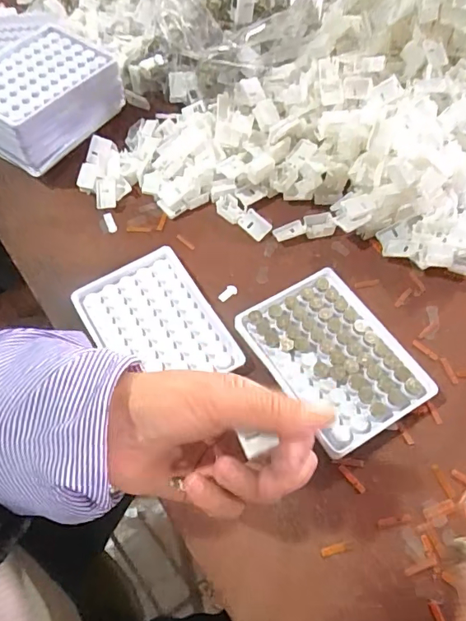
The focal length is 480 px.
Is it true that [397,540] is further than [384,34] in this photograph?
No

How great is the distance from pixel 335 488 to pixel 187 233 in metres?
0.255

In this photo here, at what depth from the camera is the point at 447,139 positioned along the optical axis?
1.521ft

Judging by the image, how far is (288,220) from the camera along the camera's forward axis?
0.454 metres

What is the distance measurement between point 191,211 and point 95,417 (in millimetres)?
268

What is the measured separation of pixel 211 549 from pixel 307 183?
1.046ft

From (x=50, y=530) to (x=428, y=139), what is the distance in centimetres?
57.8

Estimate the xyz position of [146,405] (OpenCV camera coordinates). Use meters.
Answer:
(-0.045, 0.050, 0.244)

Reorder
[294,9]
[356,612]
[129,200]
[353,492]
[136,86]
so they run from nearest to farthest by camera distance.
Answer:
[356,612], [353,492], [294,9], [129,200], [136,86]

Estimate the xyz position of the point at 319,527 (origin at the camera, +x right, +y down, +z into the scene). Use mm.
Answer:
(56, 143, 309)

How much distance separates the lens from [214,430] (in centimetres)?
24.7

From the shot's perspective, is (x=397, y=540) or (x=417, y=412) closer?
(x=397, y=540)

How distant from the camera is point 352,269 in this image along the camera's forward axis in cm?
42.2

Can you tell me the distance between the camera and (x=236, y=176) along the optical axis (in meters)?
0.451

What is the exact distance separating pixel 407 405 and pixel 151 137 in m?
0.351

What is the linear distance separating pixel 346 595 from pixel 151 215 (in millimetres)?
346

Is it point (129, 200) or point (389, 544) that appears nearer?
point (389, 544)

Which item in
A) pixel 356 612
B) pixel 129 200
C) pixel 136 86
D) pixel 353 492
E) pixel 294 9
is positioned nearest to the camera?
pixel 356 612

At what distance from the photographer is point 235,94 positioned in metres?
0.478

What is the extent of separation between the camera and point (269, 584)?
290 mm

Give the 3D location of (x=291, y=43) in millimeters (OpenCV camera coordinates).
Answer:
(52, -242, 446)

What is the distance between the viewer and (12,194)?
1.547 feet

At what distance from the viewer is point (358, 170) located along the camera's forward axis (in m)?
0.437
